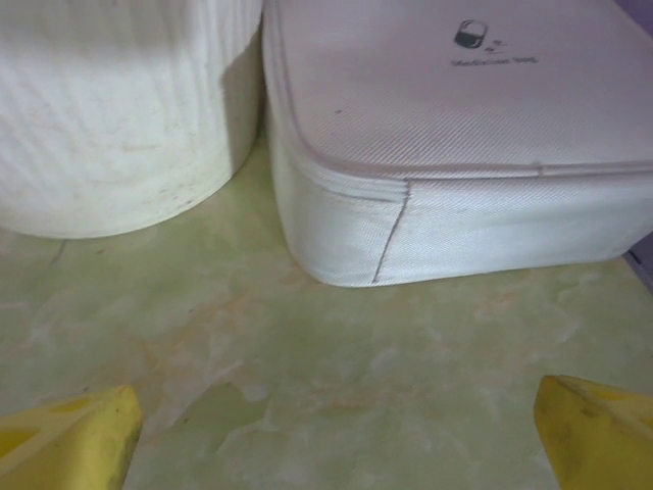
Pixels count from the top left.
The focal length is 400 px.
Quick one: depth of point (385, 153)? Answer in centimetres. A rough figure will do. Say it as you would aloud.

eighteen centimetres

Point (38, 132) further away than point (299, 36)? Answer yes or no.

no

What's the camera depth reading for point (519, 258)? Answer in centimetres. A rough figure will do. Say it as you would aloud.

twenty-four centimetres

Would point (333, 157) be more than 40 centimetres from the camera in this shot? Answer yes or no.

no

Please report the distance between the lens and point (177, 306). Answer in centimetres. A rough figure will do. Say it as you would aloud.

twenty-three centimetres

